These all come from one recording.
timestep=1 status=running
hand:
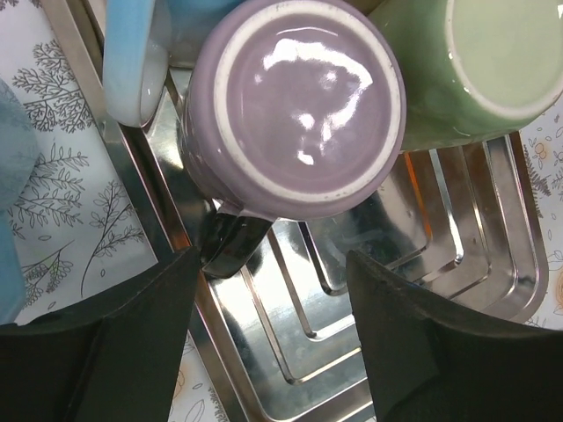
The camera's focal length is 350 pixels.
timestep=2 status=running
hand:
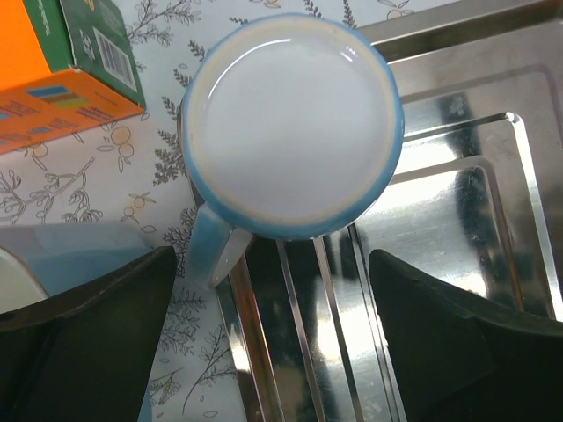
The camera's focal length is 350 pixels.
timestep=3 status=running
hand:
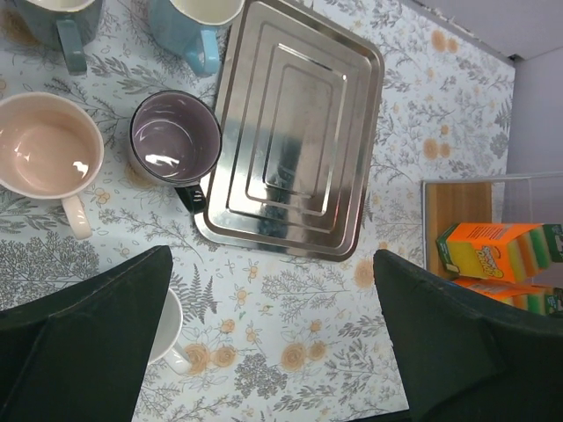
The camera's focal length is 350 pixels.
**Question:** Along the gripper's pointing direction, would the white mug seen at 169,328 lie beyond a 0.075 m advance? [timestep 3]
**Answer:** no

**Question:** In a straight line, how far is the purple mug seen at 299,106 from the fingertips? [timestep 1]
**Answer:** 0.06 m

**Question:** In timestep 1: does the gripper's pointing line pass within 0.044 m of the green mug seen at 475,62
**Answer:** no

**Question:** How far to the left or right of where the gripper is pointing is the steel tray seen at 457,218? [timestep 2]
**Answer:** 0.11 m to the right

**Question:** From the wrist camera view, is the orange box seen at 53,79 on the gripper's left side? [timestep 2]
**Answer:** yes

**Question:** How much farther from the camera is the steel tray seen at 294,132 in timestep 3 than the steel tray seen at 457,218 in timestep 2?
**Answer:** 0.29 m

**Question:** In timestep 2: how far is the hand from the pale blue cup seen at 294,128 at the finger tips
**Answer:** 0.06 m

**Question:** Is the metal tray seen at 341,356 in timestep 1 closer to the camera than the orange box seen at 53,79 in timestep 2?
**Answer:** no

